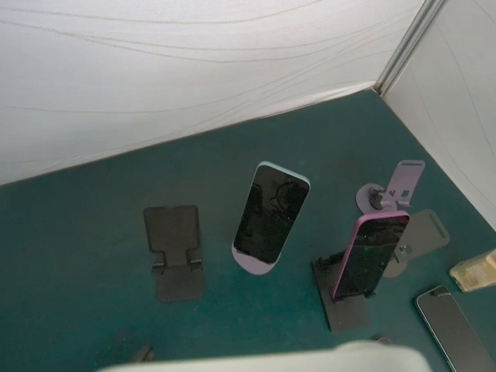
Find the distance between the black stand and the camera.
0.372 m

How far away does the purple-cased phone at (366,254) sit from the point where this was shot?
0.348 m

How wide is the blue-edged phone at (270,213), for grasping purposes?
0.070 m

